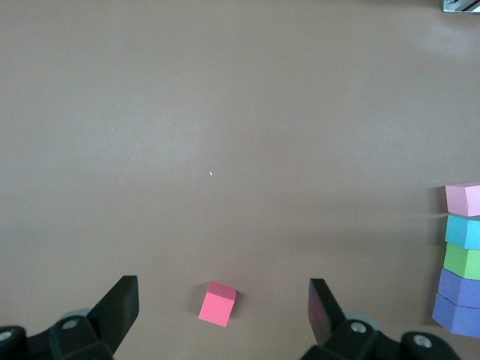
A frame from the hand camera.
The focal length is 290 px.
Q1. Which direction, right or left in the image, do you nudge the pink block at (217, 307) to move it nearer the purple block at (460, 320)?
A1. right

Q2. After rotating the image 180 degrees, is the pink block at (217, 307) on the left or right of the green block at (462, 262)?
A2. right

Q3. If I add a logo on one half, which half keeps it off the light blue block at (462, 234), left or right?
A3. left

